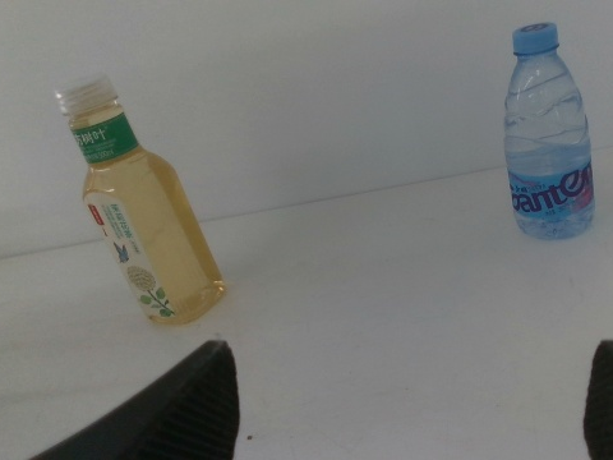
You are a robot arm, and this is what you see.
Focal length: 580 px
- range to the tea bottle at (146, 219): 44.5 centimetres
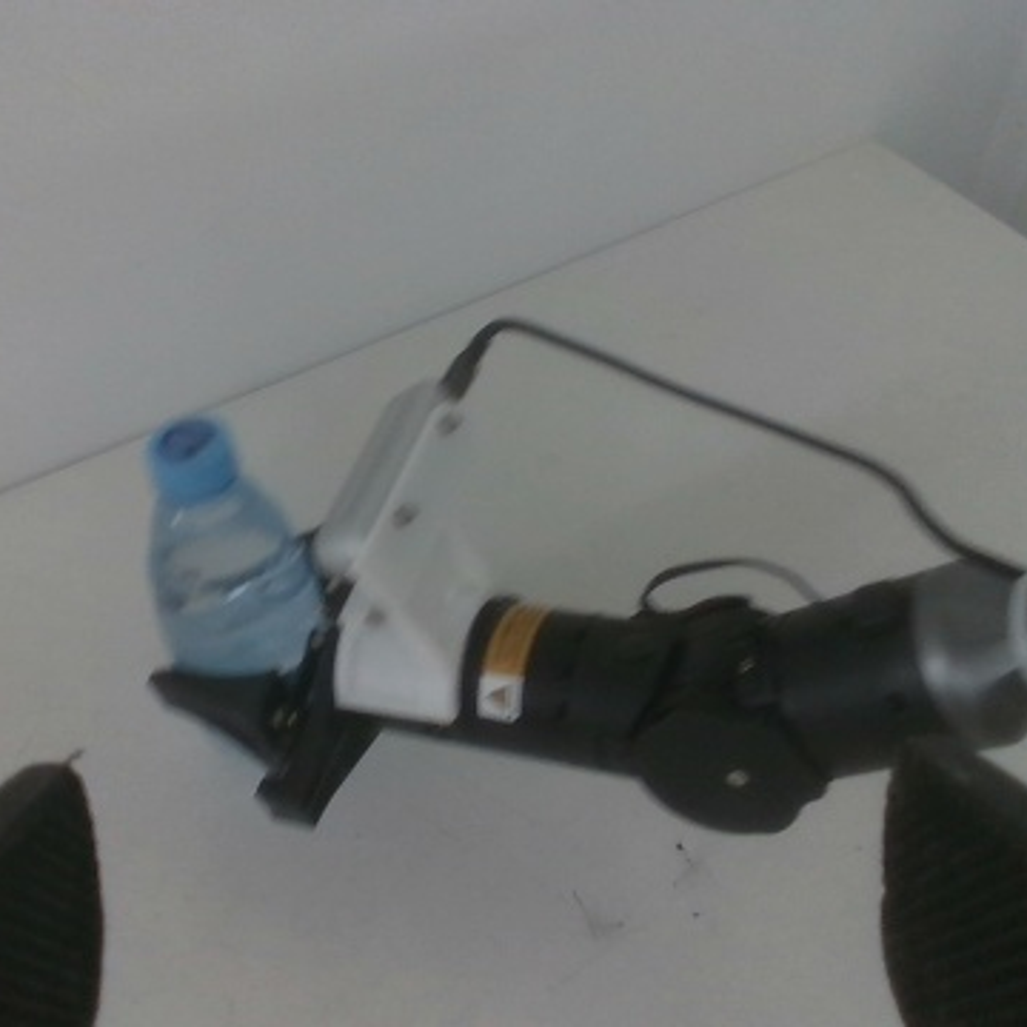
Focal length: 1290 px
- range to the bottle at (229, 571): 45.5 centimetres
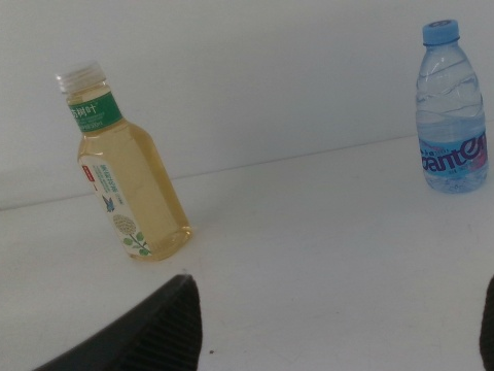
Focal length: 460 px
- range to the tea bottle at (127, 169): 44.4 centimetres
